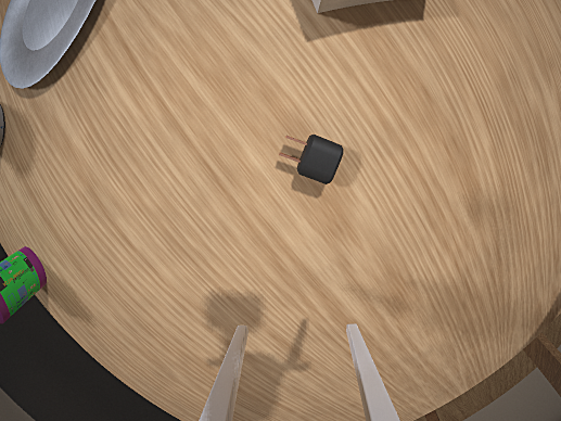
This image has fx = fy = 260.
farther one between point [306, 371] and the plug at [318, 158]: Point [306, 371]
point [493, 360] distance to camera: 0.28 m
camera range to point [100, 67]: 0.17 m
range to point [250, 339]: 0.25 m
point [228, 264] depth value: 0.22 m
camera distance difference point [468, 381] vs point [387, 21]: 0.15 m
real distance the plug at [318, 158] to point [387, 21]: 0.13 m
